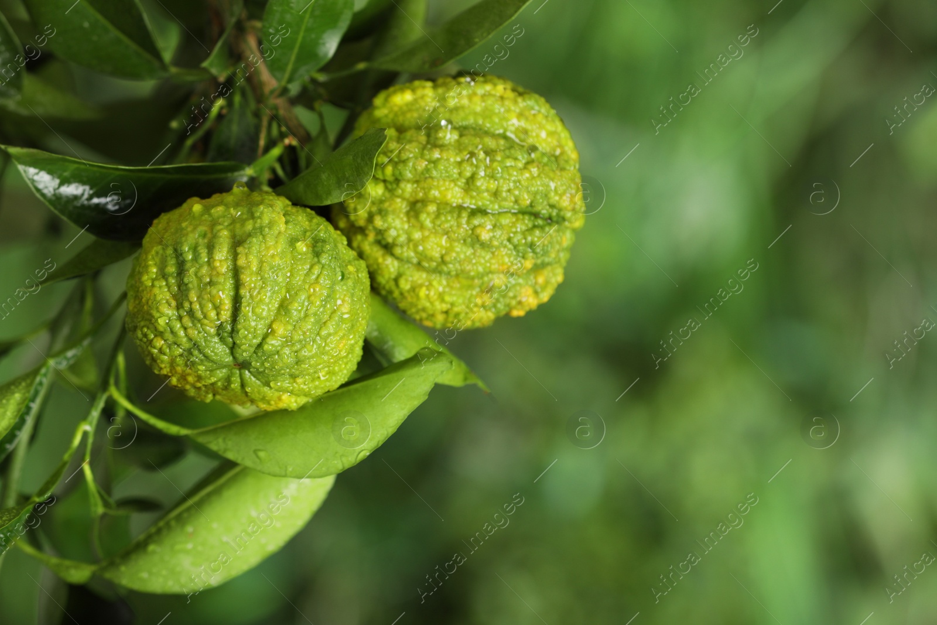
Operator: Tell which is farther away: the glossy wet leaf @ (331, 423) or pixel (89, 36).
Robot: pixel (89, 36)
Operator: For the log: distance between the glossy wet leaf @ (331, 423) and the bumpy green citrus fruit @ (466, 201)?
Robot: approximately 58 mm
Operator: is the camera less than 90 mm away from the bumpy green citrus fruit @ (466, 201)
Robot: nope
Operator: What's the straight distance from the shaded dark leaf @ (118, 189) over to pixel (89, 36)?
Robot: approximately 49 mm
